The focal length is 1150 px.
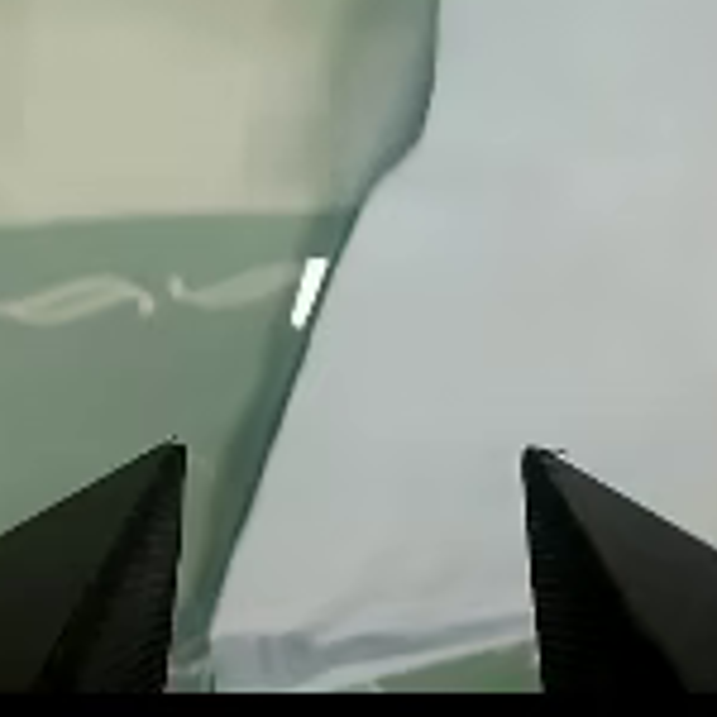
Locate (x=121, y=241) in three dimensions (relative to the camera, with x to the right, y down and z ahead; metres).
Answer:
(-0.045, -0.022, 0.218)

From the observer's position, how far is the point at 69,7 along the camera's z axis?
18.8 cm

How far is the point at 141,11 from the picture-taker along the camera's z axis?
0.193 metres

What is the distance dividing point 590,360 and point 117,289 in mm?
126

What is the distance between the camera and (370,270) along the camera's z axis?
0.246m

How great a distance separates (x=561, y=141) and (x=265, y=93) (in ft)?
0.229

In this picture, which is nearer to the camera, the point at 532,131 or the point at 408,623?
the point at 532,131

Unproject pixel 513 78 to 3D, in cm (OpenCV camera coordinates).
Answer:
(3.1, -5.7, 23.0)

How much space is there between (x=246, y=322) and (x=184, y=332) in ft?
0.044

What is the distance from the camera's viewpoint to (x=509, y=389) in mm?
286

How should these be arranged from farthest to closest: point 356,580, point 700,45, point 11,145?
1. point 356,580
2. point 700,45
3. point 11,145

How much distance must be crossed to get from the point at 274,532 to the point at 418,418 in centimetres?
4.5

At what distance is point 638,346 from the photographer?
29.6 centimetres

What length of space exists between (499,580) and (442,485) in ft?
0.173

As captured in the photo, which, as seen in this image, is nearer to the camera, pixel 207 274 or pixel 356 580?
pixel 207 274

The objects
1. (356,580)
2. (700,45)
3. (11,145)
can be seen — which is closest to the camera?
(11,145)

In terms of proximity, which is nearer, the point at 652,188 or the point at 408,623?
the point at 652,188

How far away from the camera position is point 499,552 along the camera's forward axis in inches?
12.88

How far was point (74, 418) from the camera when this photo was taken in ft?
0.783

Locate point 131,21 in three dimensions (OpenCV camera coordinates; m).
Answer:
(-0.039, -0.057, 0.194)

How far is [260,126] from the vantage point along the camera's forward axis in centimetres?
21.5

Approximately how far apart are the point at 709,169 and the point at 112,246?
0.140 metres

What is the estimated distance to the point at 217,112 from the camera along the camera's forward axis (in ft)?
0.688
